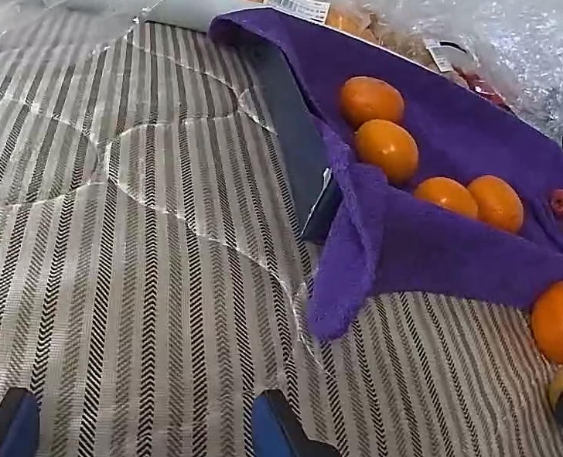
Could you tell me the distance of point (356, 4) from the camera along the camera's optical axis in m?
0.438

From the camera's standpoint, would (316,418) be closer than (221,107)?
Yes

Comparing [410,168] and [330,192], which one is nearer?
[330,192]

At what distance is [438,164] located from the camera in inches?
12.14

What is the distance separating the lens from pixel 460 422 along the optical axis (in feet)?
0.548

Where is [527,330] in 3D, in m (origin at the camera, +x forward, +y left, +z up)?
(0.234, -0.139, -0.050)

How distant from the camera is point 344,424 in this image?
0.145m

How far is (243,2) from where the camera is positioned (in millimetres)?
331

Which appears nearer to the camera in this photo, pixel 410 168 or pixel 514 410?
pixel 514 410

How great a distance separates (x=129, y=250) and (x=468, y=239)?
14.3 cm

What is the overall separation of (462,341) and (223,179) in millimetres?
131

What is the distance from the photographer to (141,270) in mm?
156

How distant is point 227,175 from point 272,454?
5.53 inches

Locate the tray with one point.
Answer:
(463,206)

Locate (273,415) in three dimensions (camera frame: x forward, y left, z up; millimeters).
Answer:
(104, 0, -42)

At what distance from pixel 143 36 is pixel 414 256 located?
0.232 meters

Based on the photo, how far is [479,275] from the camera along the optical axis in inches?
8.50

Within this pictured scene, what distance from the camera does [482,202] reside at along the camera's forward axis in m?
0.254
